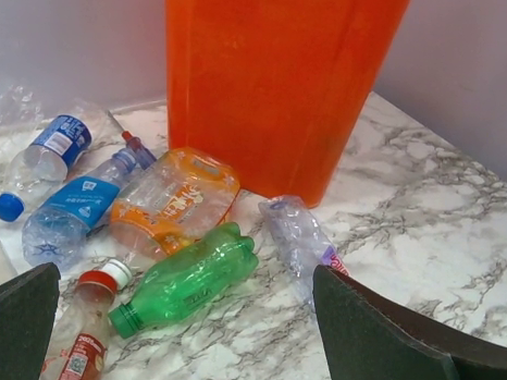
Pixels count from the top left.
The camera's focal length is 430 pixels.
### To get the blue-capped bottle at pixel 35,172 to the green cap at pixel 125,321, which way does it have to go in the frame: down or up?
down

### Tell me if the fingertips are on the left or right side of the blue-capped bottle at pixel 35,172 as seen in the image.
right

### With respect to the green bottle at pixel 195,274, what is the relative position of the green cap at pixel 125,321 along the camera's left/right, up/down and forward/back axes? (Unit: centimeters) A rough figure will do. Count right and down and forward as positive.
(-6, 4, -1)

### Does pushing the gripper 50 centimetres ahead make its fingertips undershoot the blue-capped bottle at pixel 35,172? (Y/N)
N

